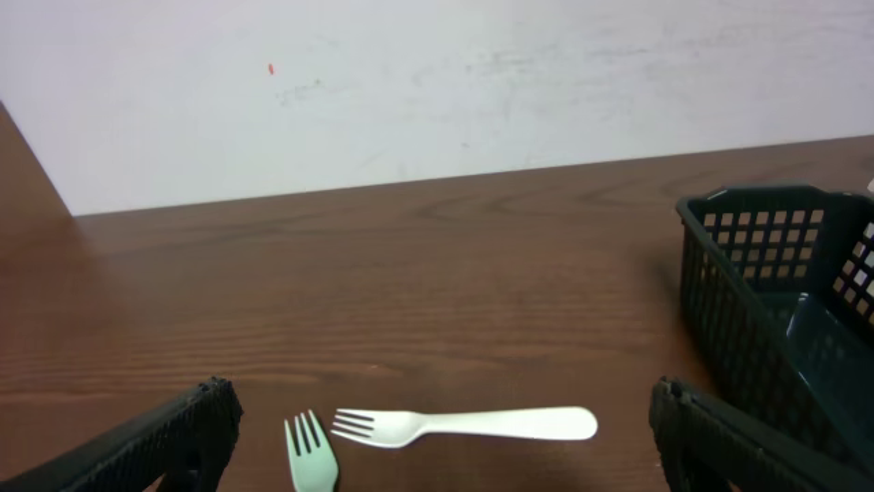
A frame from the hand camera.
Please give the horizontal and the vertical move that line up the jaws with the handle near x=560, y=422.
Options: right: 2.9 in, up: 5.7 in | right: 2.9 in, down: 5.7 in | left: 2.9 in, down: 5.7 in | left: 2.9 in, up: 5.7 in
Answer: right: 2.9 in, down: 5.7 in
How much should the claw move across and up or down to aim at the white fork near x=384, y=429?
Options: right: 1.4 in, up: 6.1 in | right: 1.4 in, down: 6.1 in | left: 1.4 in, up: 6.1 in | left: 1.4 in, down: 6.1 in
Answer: left: 1.4 in, down: 6.1 in
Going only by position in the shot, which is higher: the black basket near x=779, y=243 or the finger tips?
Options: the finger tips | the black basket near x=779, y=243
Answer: the black basket near x=779, y=243
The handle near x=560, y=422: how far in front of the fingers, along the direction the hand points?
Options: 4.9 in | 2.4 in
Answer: 4.9 in
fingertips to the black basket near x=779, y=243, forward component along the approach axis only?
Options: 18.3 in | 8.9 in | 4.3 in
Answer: 8.9 in
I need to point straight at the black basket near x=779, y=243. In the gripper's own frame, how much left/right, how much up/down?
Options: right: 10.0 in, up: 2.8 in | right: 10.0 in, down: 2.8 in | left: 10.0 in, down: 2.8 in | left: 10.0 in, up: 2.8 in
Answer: right: 10.0 in, down: 2.8 in
